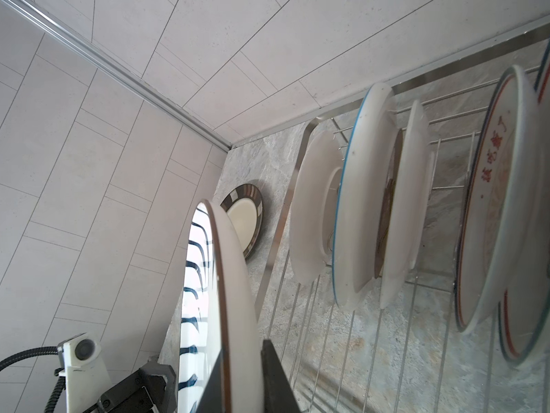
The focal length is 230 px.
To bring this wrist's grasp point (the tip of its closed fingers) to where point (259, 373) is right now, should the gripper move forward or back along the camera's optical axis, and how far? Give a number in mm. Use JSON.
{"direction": "back", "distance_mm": 26}

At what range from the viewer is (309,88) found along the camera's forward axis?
542mm

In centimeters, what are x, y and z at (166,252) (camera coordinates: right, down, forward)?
(-36.9, 14.6, 72.6)

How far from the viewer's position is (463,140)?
13.06 inches

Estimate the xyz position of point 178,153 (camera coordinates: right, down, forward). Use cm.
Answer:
(-33.5, -16.5, 75.8)

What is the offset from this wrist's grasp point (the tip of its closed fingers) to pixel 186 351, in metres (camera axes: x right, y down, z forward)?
(-0.064, 0.064, 0.100)

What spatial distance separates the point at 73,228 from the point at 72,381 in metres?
0.485

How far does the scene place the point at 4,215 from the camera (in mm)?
470

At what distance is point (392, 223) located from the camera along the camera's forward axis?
0.553 ft

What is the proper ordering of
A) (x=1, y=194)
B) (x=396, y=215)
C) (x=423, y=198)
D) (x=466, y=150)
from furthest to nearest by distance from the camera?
1. (x=1, y=194)
2. (x=466, y=150)
3. (x=423, y=198)
4. (x=396, y=215)

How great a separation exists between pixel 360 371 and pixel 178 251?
637 mm

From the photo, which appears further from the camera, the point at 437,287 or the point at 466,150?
the point at 466,150

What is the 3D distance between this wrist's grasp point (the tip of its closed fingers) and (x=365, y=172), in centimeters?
13.3

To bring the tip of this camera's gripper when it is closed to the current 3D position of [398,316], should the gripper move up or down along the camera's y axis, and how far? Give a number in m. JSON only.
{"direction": "down", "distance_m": 0.068}

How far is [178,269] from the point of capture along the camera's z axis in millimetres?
752

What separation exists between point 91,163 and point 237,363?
75.3cm

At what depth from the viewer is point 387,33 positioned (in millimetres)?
409

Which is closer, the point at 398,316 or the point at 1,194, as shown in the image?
the point at 398,316

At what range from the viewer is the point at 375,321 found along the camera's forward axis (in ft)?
1.019

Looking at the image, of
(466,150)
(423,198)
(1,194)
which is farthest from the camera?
(1,194)

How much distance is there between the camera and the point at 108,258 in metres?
0.613

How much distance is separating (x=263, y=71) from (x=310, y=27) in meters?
0.137

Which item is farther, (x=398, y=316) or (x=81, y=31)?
(x=81, y=31)

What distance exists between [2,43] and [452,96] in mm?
912

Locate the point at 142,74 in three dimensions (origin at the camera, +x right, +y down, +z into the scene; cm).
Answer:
(-38.5, -35.3, 63.7)

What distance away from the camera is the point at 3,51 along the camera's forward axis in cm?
48.2

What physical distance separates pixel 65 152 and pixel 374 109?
0.737m
